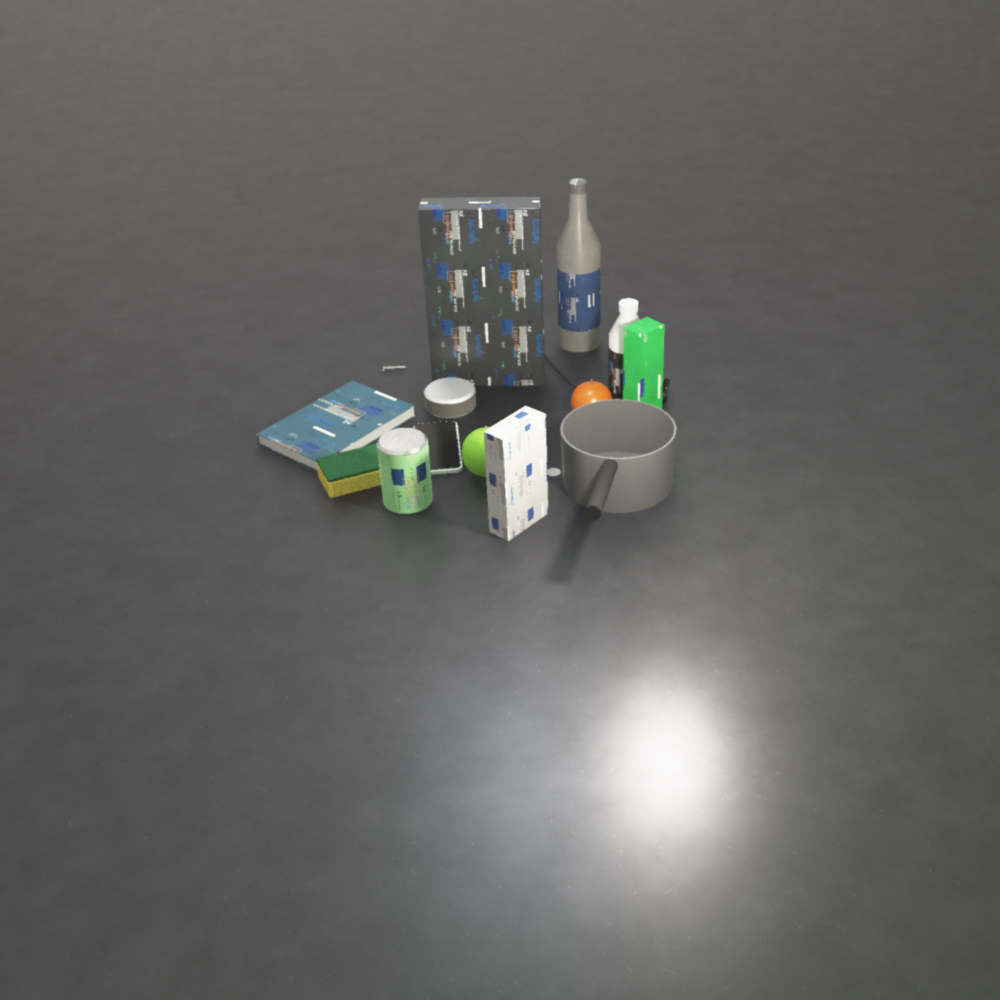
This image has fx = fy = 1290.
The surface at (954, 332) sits 2.3 metres from the camera.
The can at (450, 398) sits 2.1 metres from the camera.
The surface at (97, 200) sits 3.0 metres from the camera.
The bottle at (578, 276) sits 2.2 metres from the camera.
